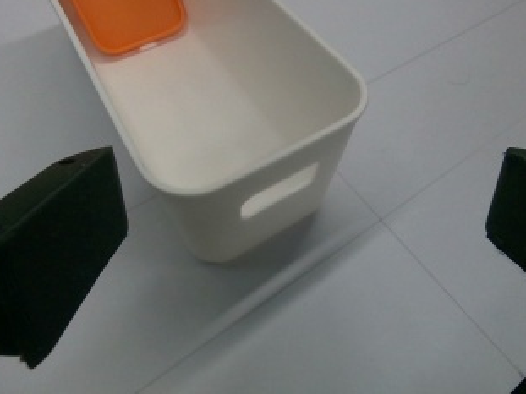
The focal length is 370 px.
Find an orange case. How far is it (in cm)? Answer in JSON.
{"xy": [131, 17], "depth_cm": 28.2}
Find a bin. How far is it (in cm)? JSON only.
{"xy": [234, 98], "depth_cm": 27.0}
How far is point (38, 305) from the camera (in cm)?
6.2
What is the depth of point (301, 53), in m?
0.182
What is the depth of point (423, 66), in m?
0.298
